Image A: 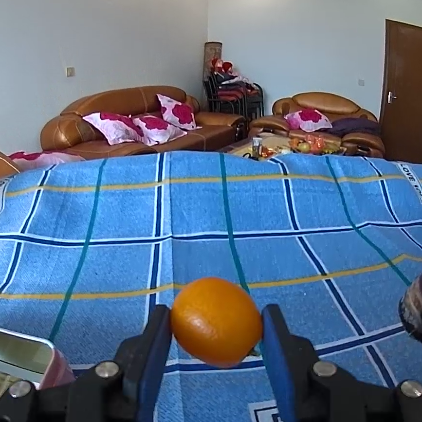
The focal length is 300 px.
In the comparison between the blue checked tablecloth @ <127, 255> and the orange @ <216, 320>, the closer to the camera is the orange.
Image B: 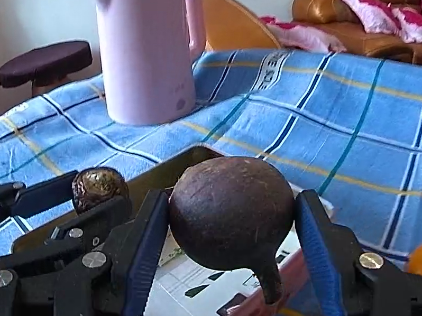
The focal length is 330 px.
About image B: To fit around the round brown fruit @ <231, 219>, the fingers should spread four centimetres.
